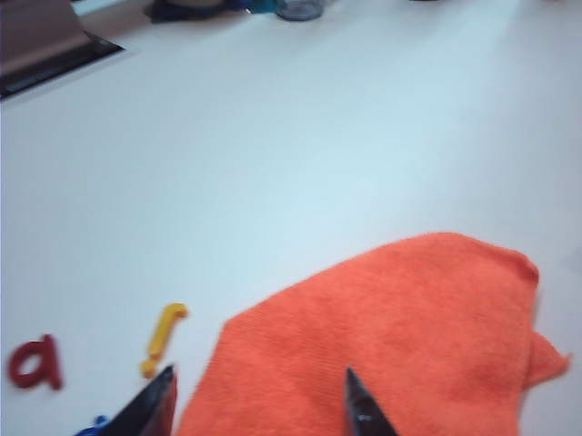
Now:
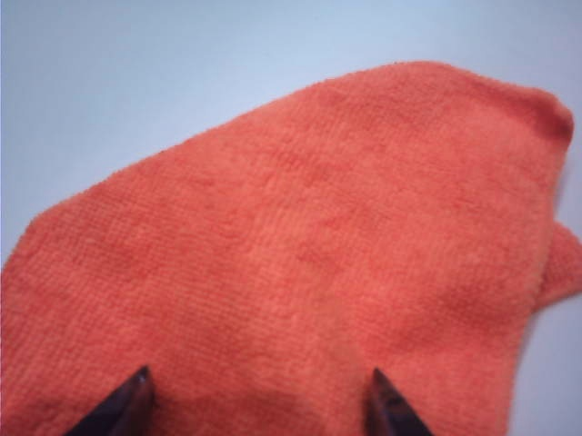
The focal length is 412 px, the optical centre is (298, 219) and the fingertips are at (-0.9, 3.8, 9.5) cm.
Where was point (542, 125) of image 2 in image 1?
[520, 272]
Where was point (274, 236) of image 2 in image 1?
[369, 330]
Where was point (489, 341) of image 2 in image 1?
[501, 400]
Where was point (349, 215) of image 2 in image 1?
[412, 320]
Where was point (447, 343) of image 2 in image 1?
[478, 399]
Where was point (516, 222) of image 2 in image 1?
[510, 329]
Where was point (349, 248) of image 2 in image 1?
[414, 339]
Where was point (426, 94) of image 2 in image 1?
[449, 251]
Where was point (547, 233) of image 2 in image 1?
[529, 337]
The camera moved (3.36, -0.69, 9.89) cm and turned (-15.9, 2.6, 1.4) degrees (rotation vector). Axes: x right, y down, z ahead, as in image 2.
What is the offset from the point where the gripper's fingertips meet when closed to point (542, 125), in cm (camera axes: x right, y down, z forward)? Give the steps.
Same point in image 1: (520, 272)
Lens distortion: small
Corrected for the turn = (520, 272) rotated by (15.9, -2.6, -1.4) degrees = (497, 152)
Parallax in x = 497 - 542 = -45 px
Pixels from centre = 497 - 298 = 199 px
Depth = (focal length * move right - pixels from centre * move ahead) / parallax = (412 * 3.36 - 199 * 9.89) / (-45) = (1384.32 - 1968.11) / (-45) = -583.79 / (-45) = 13.0 cm
Right of the camera = (x - centre x) * depth / focal length = (542 - 298) * 13.0 / 412 = 7.7 cm
Down from the camera = (y - centre y) * depth / focal length = (125 - 219) * 13.0 / 412 = -3.0 cm
Offset = (right, down, depth) - fingertips = (7.7, -3.0, 13.0) - (-0.9, 3.8, 9.5) = (8.6, -6.8, 3.5) cm
If I closed now, would that point be between the fingertips? no
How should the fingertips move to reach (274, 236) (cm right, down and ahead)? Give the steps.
Same point in image 1: (369, 330)
Lens distortion: small
Corrected for the turn = (369, 330) rotated by (15.9, -2.6, -1.4) degrees = (349, 211)
Parallax in x = 349 - 274 = 75 px
Pixels from centre = 349 - 298 = 51 px
Depth = (focal length * move right - pixels from centre * move ahead) / parallax = (412 * 3.36 - 51 * 9.89) / 75 = (1384.32 - 504.39) / 75 = 879.93 / 75 = 11.7 cm
Right of the camera = (x - centre x) * depth / focal length = (274 - 298) * 11.7 / 412 = -0.7 cm
Down from the camera = (y - centre y) * depth / focal length = (236 - 219) * 11.7 / 412 = 0.5 cm
Offset = (right, down, depth) - fingertips = (-0.7, 0.5, 11.7) - (-0.9, 3.8, 9.5) = (0.2, -3.3, 2.2) cm
If I closed now, would that point be between the fingertips? no
